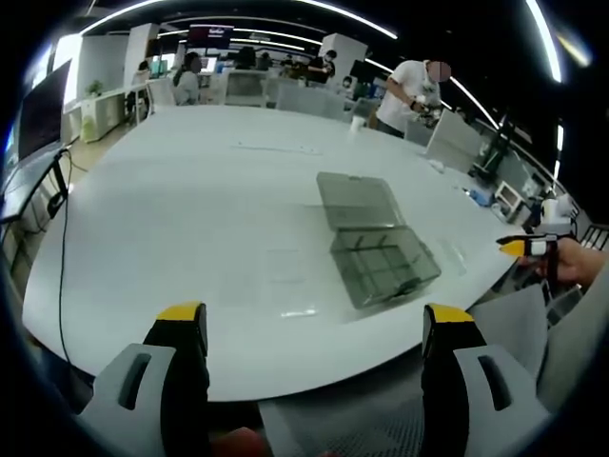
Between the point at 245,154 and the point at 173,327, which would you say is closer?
the point at 173,327

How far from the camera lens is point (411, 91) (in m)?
1.23

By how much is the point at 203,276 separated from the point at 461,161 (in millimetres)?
1684

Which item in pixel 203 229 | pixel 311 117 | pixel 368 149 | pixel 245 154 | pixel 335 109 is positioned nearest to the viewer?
pixel 203 229

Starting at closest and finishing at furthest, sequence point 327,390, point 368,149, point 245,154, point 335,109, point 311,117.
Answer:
point 327,390 < point 245,154 < point 368,149 < point 311,117 < point 335,109

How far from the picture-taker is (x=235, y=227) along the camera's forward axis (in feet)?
1.02

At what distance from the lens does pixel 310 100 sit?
1.10 meters

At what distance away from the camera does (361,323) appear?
9.40 inches

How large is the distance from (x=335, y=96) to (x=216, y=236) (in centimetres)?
122.9

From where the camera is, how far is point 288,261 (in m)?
0.29

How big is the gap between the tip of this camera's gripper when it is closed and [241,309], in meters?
0.14

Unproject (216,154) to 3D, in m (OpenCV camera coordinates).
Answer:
(-0.259, -0.175, 0.478)

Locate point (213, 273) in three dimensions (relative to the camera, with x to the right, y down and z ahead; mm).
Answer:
(-132, 71, 239)

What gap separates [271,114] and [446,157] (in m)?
1.17

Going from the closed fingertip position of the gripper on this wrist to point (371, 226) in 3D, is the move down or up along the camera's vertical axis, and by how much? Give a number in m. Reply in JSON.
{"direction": "up", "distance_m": 0.040}

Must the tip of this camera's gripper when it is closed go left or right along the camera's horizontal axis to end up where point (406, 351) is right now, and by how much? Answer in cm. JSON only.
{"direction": "right", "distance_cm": 13.3}

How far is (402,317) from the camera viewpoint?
256mm

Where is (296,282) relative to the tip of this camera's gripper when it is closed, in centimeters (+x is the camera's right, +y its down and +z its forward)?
(-2.0, 3.5, 14.3)

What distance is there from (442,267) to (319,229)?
282 millimetres

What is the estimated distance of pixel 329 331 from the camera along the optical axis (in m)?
0.22

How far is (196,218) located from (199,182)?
0.11m

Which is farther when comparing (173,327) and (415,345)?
(415,345)

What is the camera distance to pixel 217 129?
62.8cm

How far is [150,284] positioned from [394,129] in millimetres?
1805

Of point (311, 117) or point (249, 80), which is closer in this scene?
point (311, 117)

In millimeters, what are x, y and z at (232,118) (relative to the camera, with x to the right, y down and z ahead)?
(-354, -446, 757)

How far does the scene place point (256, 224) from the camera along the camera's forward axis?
33.0 cm
